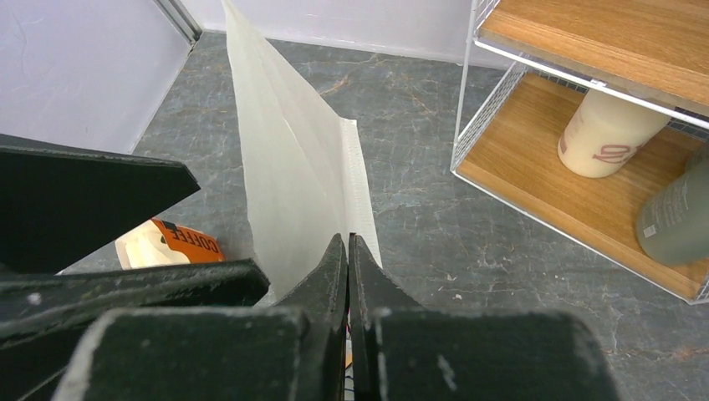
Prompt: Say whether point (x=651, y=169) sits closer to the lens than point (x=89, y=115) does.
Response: yes

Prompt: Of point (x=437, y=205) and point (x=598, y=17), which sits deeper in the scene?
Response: point (x=437, y=205)

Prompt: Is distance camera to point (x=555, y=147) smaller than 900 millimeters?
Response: yes

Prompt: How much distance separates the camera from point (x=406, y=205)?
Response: about 501 millimeters

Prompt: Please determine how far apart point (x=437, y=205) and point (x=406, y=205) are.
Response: about 42 millimeters

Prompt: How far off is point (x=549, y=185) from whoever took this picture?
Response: about 458 millimeters

